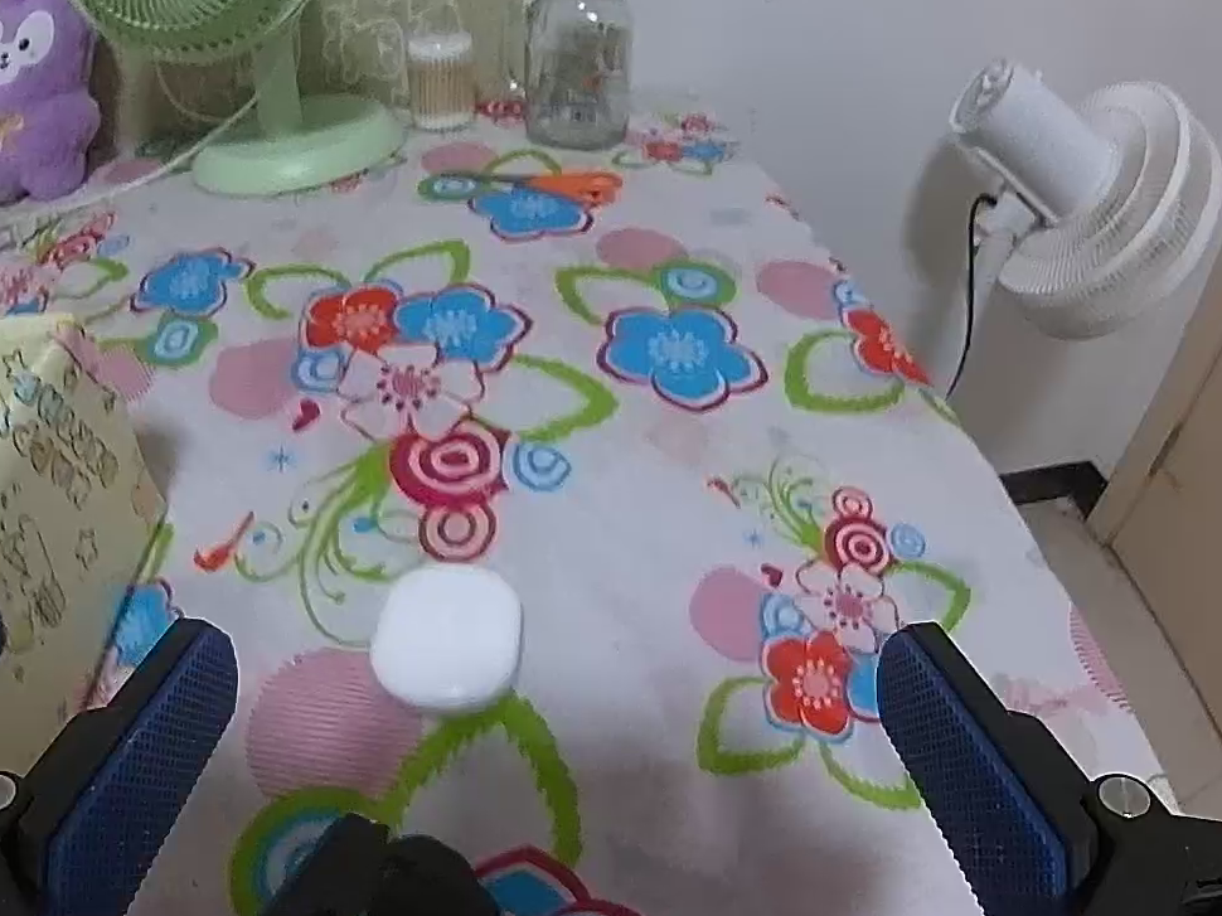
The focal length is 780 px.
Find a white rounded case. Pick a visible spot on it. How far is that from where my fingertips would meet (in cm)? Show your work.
Where the fingertips would meet: at (560, 621), depth ≈ 12.9 cm
White rounded case: at (447, 641), depth ≈ 23.0 cm
Forward = object depth - fingertip depth = 23.0 - 12.9 = 10.1 cm
Right of the fingertips ≈ -3.4 cm
Down from the fingertips ≈ 3.6 cm
Total distance = √(forward² + right² + down²) = √(10.1² + (-3.4)² + 3.6²) = 11.2 cm
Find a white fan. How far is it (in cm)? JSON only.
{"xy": [1092, 189], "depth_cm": 57.2}
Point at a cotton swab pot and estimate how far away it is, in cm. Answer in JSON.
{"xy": [442, 82], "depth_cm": 58.5}
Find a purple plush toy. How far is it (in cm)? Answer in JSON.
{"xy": [28, 97], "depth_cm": 49.8}
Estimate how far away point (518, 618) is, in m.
0.24
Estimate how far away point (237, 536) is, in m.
0.28
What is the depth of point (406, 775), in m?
0.21
